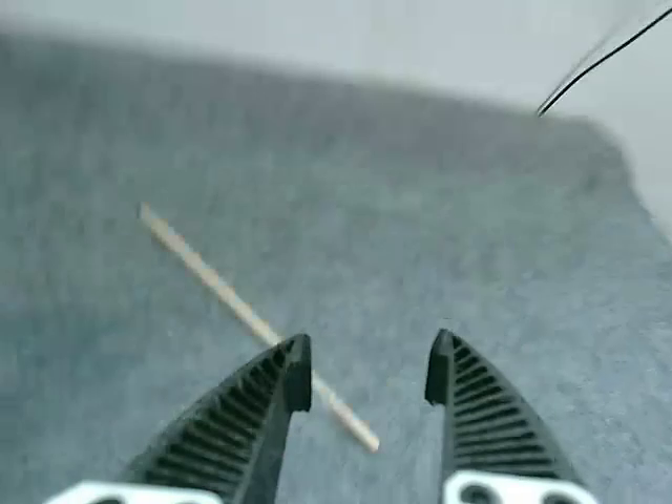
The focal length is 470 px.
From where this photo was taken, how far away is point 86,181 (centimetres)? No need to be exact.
27 centimetres.
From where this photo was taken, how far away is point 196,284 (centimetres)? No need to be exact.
26 centimetres.
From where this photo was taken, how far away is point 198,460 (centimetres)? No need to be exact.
8 centimetres.
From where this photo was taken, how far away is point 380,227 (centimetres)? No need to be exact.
32 centimetres.
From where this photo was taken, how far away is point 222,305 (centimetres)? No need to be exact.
26 centimetres.
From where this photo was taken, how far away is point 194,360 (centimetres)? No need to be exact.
24 centimetres.
